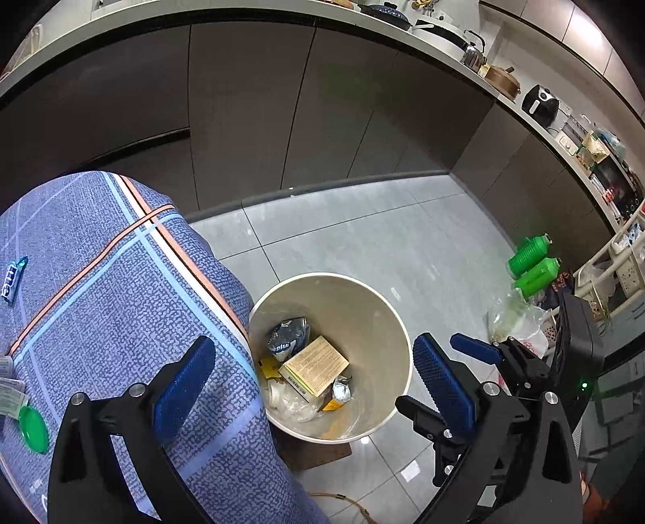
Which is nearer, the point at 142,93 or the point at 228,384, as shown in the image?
the point at 228,384

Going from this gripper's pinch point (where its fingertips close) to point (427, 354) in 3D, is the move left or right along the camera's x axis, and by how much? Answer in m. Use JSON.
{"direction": "right", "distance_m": 0.046}

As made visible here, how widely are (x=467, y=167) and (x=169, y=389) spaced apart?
1.915 m

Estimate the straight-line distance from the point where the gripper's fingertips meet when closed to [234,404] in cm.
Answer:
6.3

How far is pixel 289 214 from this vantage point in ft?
3.239

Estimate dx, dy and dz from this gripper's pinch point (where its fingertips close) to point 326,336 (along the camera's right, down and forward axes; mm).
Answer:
(18, 85, 311)

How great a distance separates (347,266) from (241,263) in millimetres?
386

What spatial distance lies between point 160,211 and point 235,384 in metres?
0.154

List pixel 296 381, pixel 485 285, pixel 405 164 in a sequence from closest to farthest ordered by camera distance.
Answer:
1. pixel 296 381
2. pixel 485 285
3. pixel 405 164

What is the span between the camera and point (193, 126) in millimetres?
544

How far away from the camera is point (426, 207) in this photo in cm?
125.3

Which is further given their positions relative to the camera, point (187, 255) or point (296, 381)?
point (296, 381)

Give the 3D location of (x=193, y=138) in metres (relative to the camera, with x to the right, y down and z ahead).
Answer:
(-0.357, -0.383, 0.578)

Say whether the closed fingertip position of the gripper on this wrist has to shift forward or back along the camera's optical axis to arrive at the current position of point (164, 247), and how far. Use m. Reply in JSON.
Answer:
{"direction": "forward", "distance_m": 0.031}

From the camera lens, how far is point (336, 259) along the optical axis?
0.921 meters

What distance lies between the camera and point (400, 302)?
35.02 inches

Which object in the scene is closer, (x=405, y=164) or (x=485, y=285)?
(x=485, y=285)

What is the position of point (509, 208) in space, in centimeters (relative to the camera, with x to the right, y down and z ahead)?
(127.5, -40.9, 123.1)

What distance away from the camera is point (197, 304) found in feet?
0.481

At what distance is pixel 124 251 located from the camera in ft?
0.494

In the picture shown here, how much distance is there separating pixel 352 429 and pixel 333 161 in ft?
3.169

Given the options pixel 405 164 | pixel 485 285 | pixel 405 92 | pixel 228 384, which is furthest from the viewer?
pixel 405 164

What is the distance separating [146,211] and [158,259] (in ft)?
0.185

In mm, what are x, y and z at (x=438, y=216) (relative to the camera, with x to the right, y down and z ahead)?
(678, -304, 1240)

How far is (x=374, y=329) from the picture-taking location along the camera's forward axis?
0.335 m

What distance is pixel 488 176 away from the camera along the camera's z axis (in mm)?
1287

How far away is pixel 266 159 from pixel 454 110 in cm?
104.1
